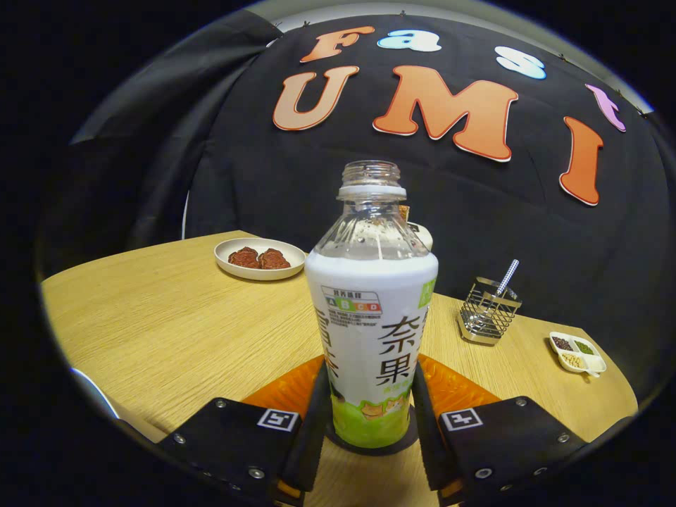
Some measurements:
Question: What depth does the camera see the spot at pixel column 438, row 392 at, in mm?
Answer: The depth is 82 mm.

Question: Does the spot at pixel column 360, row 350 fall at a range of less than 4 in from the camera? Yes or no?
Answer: Yes.

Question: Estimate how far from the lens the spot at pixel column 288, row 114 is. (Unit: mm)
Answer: 607 mm.

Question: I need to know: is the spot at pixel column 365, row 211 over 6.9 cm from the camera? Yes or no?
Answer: Yes.

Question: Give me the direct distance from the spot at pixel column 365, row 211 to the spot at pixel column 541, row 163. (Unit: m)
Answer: Roughly 0.549 m.

